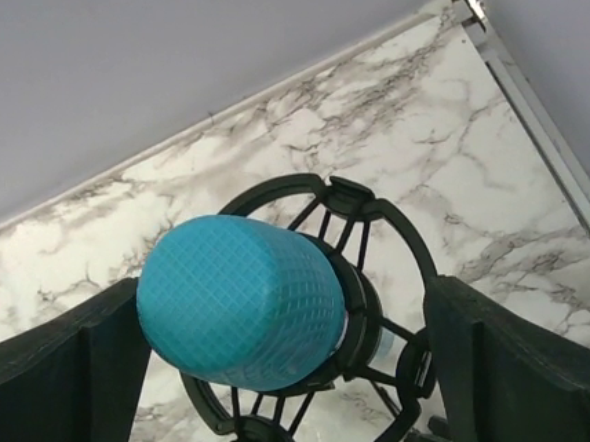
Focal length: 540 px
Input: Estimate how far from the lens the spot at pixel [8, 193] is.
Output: 52.9 centimetres
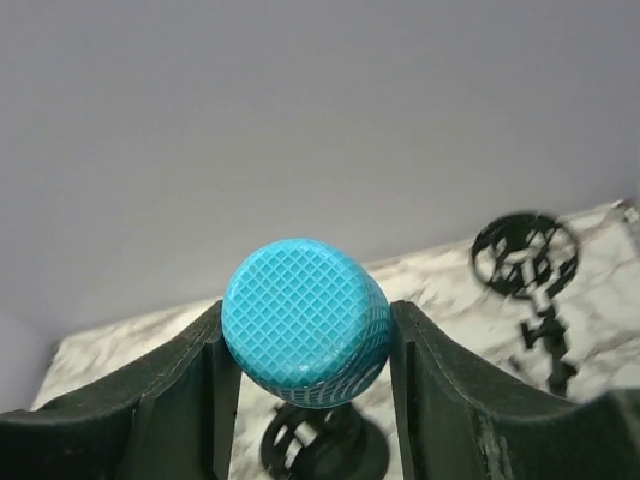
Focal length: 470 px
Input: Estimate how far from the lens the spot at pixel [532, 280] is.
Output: 39.9 centimetres
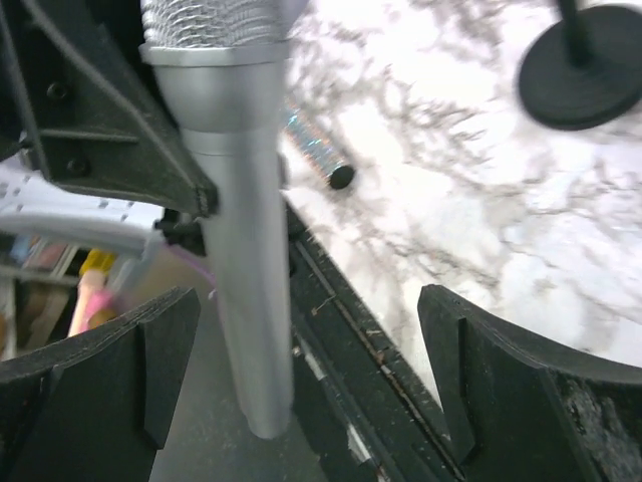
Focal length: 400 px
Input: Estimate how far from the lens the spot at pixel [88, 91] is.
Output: 14.9 centimetres
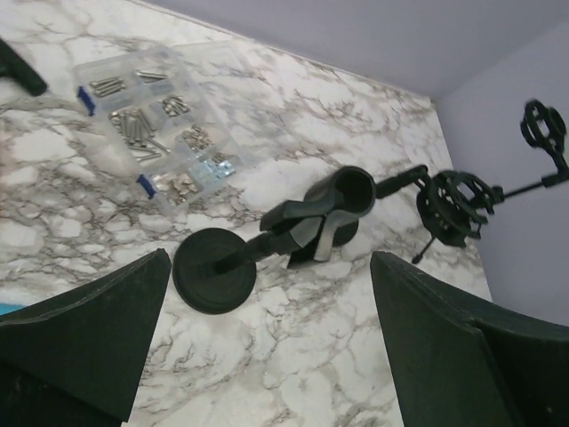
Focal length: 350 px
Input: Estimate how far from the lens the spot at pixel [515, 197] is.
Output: 77.9 centimetres
